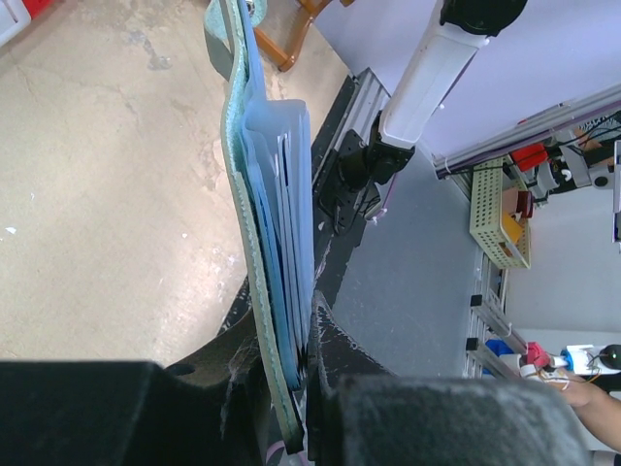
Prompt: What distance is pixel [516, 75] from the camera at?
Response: 738 mm

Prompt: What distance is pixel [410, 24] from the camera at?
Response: 729 mm

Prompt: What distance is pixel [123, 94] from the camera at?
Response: 442 mm

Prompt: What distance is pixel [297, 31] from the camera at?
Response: 666 mm

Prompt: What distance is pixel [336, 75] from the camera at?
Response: 755 mm

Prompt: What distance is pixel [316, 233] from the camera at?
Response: 601 mm

